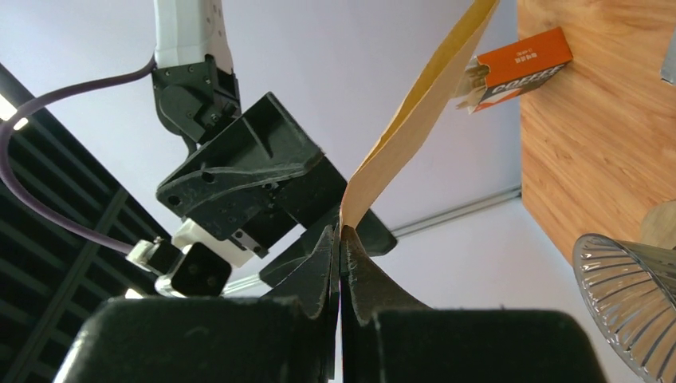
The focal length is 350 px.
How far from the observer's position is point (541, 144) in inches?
27.66

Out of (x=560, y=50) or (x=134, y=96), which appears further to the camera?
(x=134, y=96)

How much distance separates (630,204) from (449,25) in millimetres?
456

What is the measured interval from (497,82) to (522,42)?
0.231 ft

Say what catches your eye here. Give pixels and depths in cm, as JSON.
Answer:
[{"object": "orange box", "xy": [518, 68], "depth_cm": 51.6}]

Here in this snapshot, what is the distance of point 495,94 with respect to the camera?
581 mm

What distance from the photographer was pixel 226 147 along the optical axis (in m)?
0.22

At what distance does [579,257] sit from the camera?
0.27 m

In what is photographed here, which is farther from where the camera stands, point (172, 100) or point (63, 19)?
point (63, 19)

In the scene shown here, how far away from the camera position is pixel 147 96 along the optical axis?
28.63 inches

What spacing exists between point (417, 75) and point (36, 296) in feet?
6.91

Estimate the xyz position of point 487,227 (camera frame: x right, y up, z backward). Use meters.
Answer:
(0.393, -0.089, -0.944)

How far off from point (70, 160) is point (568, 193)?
7.693 feet

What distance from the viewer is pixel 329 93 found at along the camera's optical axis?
0.76 m

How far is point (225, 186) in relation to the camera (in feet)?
0.71

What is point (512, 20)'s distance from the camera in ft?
2.29

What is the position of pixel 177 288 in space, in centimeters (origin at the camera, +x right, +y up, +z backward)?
(-12.0, -6.8, -24.7)

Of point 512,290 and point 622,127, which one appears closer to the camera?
point 622,127
